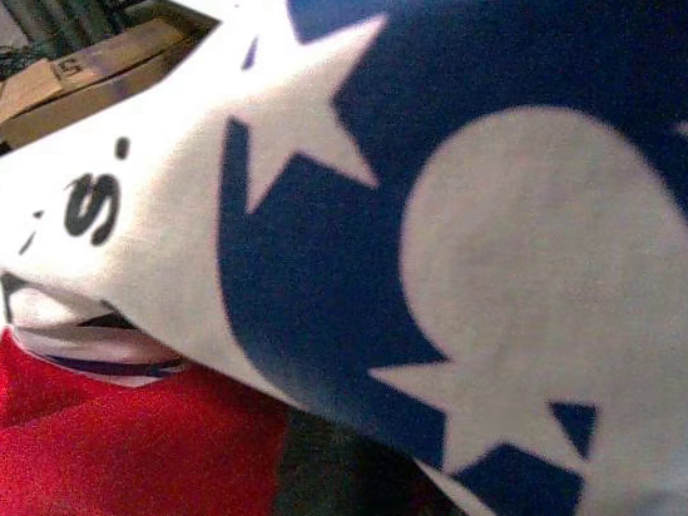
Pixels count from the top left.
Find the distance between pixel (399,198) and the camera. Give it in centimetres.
4.7
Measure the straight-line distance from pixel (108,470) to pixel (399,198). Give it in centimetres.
6.2
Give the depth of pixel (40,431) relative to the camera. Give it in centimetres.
7.7
